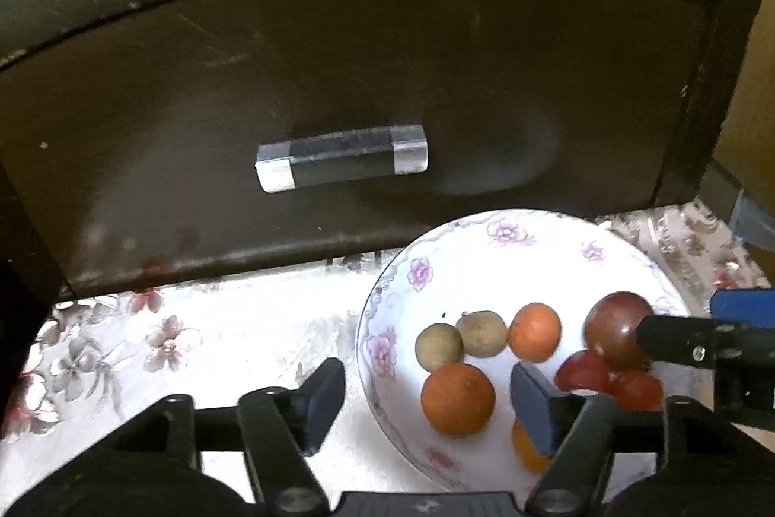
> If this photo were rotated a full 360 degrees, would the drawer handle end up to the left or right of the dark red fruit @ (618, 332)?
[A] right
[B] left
[B] left
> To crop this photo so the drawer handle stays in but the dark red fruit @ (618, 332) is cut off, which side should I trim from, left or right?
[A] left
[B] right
[B] right
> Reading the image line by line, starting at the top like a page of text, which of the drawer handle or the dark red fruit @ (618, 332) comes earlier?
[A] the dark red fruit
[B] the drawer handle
[B] the drawer handle
